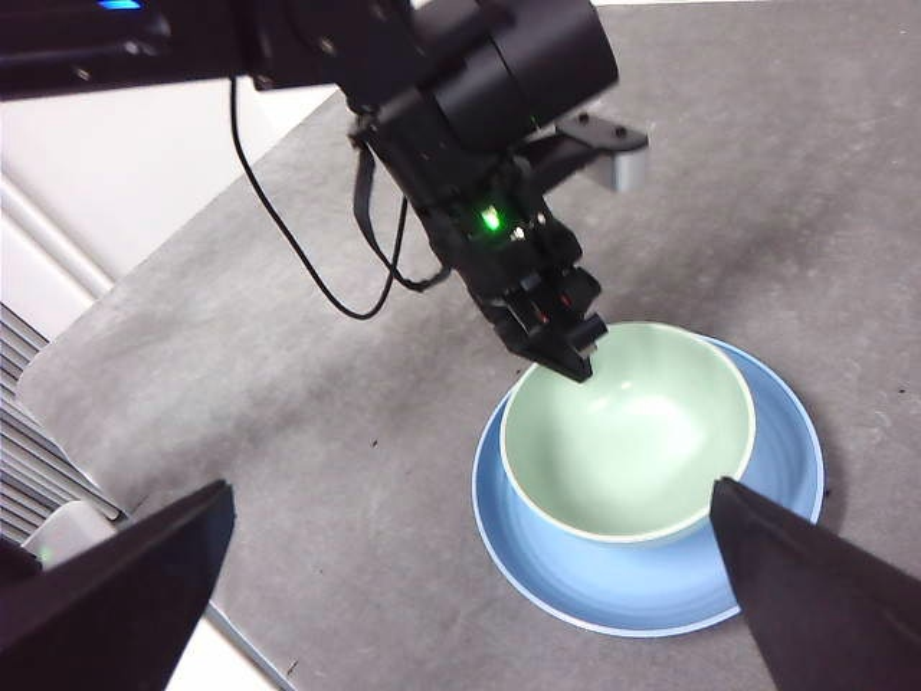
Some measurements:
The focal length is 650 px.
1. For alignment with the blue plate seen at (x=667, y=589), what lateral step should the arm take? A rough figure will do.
Right 10 cm.
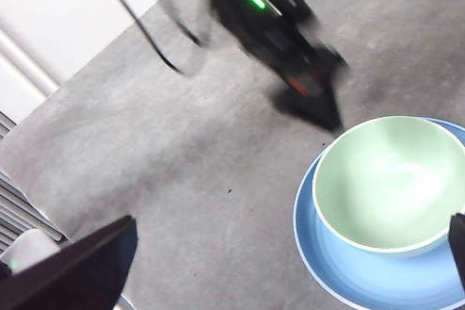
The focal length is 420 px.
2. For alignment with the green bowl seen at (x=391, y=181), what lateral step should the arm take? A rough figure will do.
Right 10 cm.
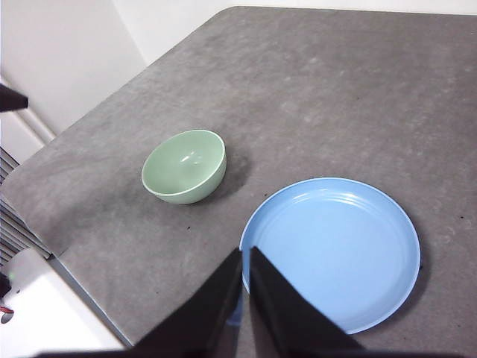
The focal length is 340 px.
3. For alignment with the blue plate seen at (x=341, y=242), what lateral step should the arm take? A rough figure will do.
Right 12 cm.
